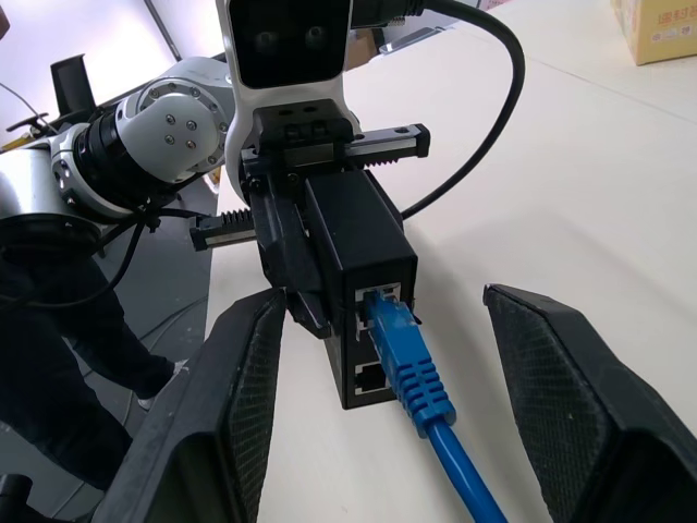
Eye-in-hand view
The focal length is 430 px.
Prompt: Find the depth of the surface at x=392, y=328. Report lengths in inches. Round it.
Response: about 4 inches

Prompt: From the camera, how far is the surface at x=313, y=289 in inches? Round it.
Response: about 5 inches

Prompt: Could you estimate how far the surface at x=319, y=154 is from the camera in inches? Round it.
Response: about 6 inches

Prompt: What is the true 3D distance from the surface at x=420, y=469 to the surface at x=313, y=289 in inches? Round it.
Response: about 5 inches

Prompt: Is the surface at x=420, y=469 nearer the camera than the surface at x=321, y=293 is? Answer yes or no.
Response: no

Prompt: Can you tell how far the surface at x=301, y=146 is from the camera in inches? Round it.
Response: about 6 inches

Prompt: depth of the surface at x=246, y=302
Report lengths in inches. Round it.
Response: about 4 inches

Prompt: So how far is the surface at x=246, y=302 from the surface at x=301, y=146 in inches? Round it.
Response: about 3 inches

